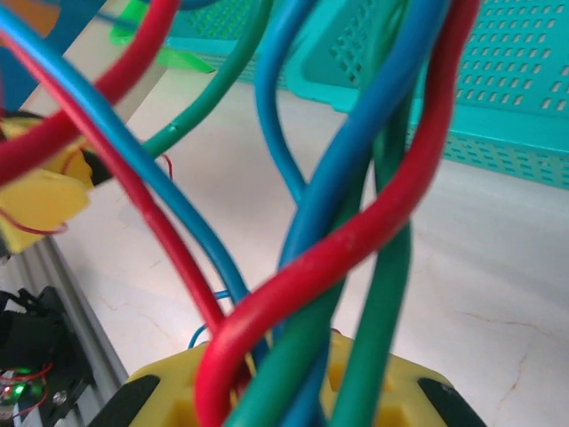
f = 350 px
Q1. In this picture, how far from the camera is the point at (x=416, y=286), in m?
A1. 0.241 m

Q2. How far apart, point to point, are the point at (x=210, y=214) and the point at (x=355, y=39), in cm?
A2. 22.9 cm

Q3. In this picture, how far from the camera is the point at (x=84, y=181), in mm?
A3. 204 mm

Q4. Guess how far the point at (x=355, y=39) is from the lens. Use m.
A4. 0.271 m

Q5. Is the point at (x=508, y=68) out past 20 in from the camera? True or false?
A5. false

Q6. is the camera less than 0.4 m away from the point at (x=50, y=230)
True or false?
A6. true

